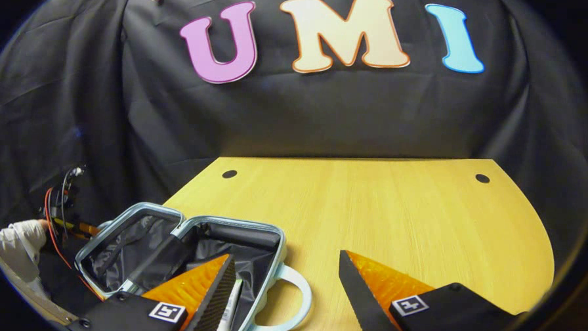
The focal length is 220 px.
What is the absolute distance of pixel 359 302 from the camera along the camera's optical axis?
0.094 m

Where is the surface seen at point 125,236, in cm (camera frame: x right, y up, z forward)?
(-42.2, -20.5, 37.1)

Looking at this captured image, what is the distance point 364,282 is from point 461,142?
2.580ft

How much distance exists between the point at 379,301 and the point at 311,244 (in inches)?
13.65

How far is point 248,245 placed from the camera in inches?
15.80

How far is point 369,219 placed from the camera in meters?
0.451

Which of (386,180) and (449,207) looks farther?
(386,180)

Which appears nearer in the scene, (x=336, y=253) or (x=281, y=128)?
(x=336, y=253)

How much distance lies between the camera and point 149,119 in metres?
0.706

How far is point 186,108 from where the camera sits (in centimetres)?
68.1

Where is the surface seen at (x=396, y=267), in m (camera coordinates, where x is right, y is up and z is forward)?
(0.195, -0.216, 0.317)

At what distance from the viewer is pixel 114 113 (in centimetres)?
60.3

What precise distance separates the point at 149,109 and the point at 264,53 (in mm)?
533

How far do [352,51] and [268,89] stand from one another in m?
0.295

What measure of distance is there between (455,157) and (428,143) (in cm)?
15.0

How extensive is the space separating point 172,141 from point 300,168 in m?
0.539

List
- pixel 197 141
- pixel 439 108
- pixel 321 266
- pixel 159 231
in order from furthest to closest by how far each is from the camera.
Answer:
pixel 197 141 > pixel 439 108 > pixel 159 231 > pixel 321 266

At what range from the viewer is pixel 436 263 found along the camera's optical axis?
0.978ft

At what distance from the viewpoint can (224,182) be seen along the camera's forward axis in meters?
0.661

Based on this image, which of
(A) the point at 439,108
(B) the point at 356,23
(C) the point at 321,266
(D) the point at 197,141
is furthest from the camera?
(D) the point at 197,141

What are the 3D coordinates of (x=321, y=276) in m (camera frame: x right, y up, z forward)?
(0.053, -0.228, 0.330)

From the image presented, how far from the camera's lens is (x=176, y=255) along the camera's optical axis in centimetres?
33.4
